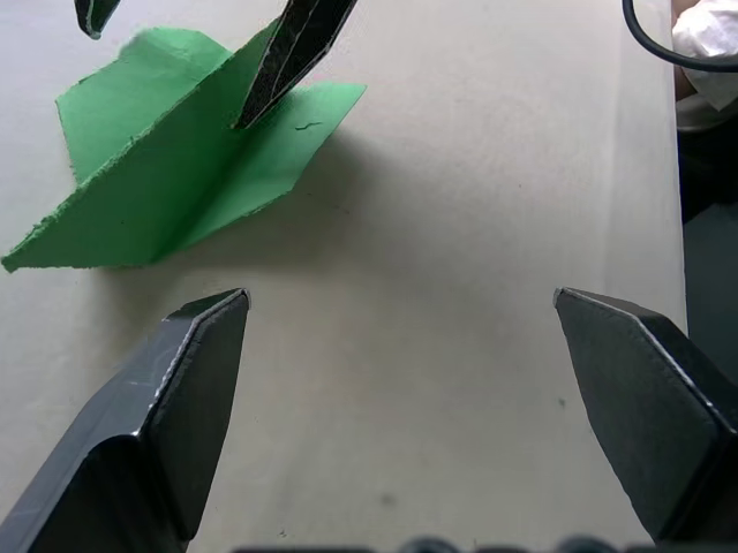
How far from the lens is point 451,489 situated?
0.14 m

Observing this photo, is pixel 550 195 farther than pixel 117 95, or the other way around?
pixel 550 195

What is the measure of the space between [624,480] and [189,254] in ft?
0.45

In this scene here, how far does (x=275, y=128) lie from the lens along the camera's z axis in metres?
0.18

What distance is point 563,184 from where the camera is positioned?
24.9 cm

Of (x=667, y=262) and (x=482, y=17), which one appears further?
(x=482, y=17)

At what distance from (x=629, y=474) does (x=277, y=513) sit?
0.09 metres

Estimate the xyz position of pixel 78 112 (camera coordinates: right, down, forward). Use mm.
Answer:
(-106, -60, 164)

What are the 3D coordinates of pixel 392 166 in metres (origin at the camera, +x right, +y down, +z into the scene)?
(0.011, -0.050, 0.208)

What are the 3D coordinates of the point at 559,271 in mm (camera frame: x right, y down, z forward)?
(89, -2, 211)

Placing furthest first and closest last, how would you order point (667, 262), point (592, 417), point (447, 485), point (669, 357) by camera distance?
point (667, 262) > point (447, 485) > point (592, 417) > point (669, 357)

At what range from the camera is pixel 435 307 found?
17.8 centimetres

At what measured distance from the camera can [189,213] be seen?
0.16m

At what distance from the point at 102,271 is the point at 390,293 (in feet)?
0.32

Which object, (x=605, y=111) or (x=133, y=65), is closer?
(x=133, y=65)

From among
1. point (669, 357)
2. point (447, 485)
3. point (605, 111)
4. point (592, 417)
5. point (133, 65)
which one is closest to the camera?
point (669, 357)

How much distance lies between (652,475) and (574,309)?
0.03 meters

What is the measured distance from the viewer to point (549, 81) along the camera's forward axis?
11.98 inches

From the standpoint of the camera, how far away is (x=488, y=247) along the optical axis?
20.5 cm

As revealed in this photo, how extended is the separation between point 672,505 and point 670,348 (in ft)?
0.07

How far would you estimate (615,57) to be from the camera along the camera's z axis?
364 mm

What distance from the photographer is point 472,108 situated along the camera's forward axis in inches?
10.13
